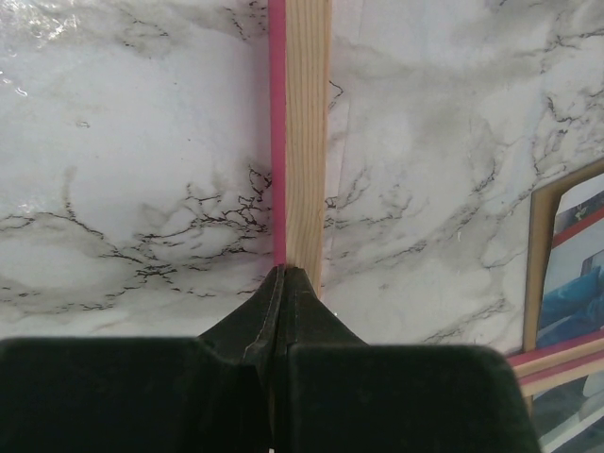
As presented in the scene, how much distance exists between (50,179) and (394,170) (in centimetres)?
13.6

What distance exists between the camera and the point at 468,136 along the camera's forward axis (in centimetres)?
17.9

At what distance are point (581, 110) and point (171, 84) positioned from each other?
211 mm

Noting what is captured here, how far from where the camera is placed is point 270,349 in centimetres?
7.6

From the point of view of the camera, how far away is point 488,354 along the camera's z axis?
34 millimetres

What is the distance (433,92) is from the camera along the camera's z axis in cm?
16.2

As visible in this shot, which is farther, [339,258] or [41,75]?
[339,258]

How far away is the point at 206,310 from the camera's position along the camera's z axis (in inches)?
6.55

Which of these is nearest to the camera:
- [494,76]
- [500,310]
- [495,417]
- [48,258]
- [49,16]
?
[495,417]

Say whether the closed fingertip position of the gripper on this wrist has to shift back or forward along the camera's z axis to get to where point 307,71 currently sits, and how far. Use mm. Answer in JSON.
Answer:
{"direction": "back", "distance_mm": 21}

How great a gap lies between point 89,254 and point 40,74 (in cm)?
6.2

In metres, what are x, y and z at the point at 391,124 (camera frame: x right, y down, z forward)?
(0.038, -0.047, 0.161)

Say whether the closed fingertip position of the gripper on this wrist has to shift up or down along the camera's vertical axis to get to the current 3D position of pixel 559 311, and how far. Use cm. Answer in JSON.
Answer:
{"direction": "down", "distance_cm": 4.1}

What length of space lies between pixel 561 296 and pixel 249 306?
0.256 metres

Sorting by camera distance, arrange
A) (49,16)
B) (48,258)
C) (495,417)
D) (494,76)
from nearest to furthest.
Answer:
(495,417) → (49,16) → (48,258) → (494,76)

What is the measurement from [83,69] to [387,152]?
119 mm

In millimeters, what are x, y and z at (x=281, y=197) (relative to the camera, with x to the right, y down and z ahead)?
(-9, -13, 144)

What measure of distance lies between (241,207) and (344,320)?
9.0cm

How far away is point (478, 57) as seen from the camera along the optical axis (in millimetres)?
163

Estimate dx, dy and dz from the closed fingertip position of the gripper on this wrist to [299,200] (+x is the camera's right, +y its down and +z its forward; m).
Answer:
(0.005, -0.031, -0.005)

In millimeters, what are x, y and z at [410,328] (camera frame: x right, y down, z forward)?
(64, 59, 224)

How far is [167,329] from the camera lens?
16.3 centimetres

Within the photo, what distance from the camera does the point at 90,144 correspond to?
0.123m

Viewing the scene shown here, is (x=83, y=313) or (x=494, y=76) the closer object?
(x=83, y=313)

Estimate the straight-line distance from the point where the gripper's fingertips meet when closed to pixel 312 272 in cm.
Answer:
1.3

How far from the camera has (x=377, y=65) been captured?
147mm

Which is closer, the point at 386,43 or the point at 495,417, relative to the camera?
the point at 495,417
